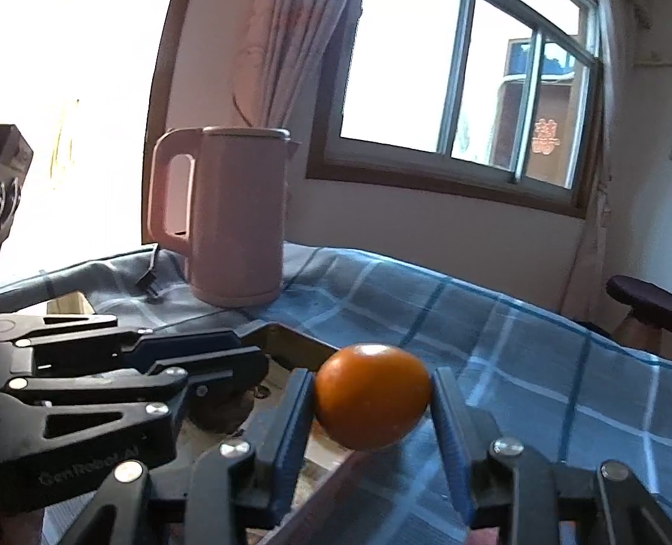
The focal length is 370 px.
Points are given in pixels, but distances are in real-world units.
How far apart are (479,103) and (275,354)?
1.643 metres

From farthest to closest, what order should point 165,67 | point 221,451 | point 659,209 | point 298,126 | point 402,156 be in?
point 659,209, point 402,156, point 298,126, point 165,67, point 221,451

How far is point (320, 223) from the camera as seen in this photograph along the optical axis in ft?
4.331

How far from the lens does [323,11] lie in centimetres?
91.1

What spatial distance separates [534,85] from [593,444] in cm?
188.0

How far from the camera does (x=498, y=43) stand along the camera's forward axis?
1431 millimetres

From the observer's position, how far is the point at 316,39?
0.947m

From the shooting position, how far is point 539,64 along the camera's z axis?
1495 millimetres

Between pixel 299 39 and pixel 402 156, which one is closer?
pixel 299 39

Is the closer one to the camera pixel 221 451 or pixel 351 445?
pixel 221 451

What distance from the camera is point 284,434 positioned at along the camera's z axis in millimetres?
85

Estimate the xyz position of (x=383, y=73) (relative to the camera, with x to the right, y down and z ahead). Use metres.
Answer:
(0.169, -0.785, 1.285)

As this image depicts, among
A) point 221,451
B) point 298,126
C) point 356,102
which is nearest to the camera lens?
point 221,451

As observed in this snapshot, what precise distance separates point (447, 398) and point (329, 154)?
1270 millimetres

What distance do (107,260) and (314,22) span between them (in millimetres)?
894

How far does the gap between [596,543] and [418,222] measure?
1.497m

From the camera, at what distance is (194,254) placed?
464 mm

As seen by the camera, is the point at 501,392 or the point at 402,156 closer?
the point at 501,392

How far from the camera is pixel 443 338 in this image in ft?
1.357

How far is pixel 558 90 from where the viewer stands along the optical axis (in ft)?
5.677

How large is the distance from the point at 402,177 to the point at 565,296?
1.626 meters

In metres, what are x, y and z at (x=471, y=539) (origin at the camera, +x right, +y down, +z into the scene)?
(0.072, 0.150, 0.154)

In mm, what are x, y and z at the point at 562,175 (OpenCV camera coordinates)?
(1449, -648, 1986)
